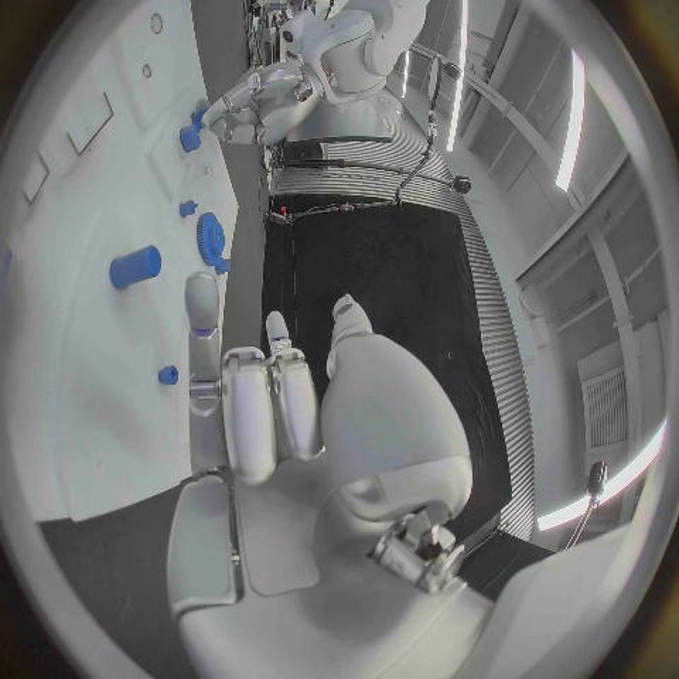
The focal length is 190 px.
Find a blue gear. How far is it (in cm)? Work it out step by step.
Location: (211, 234)
Edges: (210, 212), (210, 265)
Apparent size = 265 - 212 = 53 px
Actual size ≈ 5.7 cm
Distance = focal length × actual size / apparent size = 190 × 5.7 / 53 = 20.4 cm
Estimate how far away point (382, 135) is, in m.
0.572
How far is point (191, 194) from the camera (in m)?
0.165
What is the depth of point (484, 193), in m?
1.690
